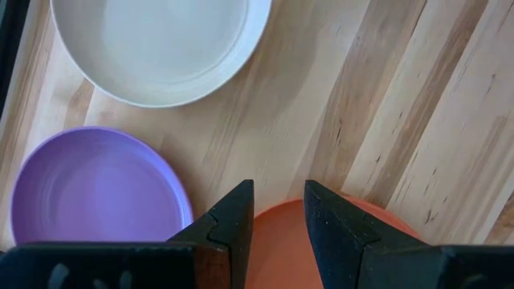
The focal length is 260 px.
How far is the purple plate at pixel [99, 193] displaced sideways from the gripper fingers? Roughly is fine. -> left 179 millimetres
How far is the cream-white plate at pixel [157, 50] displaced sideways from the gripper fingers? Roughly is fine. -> left 108 millimetres
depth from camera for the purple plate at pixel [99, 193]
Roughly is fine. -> 272 millimetres
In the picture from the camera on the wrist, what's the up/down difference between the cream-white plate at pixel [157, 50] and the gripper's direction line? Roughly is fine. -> up 57 millimetres
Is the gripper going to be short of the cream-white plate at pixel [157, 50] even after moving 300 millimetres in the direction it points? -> nope
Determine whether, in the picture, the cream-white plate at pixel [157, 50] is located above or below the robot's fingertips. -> above
